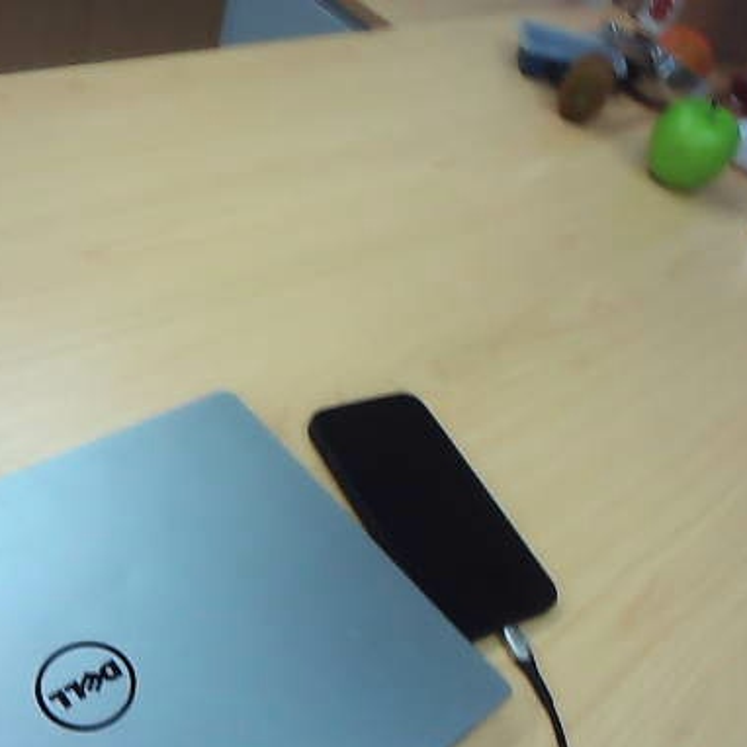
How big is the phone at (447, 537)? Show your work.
True size ~ 16.2 cm
Opposite edges: (350, 403), (510, 625)
Size in pixels = sqrt((510 - 350)**2 + (625 - 403)**2) = 274 px
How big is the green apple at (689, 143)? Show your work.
True size ~ 8.0 cm
Opposite edges: (653, 124), (729, 165)
Size in pixels = sqrt((729 - 653)**2 + (165 - 124)**2) = 86 px
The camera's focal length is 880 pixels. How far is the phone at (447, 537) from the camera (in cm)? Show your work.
Depth = focal length * true size / size in pixels = 880 * 16.2 / 274 = 52.0 cm
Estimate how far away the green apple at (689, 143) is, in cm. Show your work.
Depth = focal length * true size / size in pixels = 880 * 8.0 / 86 = 81.9 cm
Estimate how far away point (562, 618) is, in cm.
48.2
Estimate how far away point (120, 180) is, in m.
0.64
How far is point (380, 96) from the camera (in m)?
0.84
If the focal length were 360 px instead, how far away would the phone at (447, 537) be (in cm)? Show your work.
Depth = focal length * true size / size in pixels = 360 * 16.2 / 274 = 21.3 cm
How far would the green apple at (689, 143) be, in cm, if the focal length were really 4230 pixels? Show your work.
Depth = focal length * true size / size in pixels = 4230 * 8.0 / 86 = 393.5 cm
